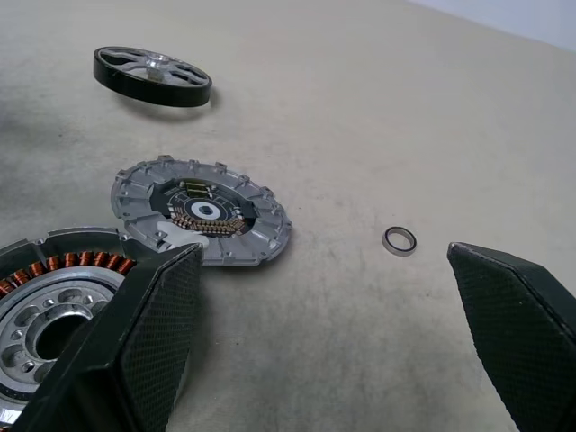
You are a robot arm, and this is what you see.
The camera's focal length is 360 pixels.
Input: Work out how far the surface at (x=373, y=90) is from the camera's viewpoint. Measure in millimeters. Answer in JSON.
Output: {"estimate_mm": 331}
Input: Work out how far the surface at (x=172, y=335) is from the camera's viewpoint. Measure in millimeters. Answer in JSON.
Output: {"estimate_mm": 78}
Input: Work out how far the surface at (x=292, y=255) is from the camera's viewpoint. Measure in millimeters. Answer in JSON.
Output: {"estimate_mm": 186}
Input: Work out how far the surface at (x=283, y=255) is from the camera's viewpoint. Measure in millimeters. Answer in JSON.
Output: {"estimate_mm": 185}
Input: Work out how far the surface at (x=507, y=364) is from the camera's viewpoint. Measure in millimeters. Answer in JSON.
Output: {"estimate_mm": 74}
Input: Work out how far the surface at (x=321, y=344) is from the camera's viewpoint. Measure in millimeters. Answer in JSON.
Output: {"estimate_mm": 155}
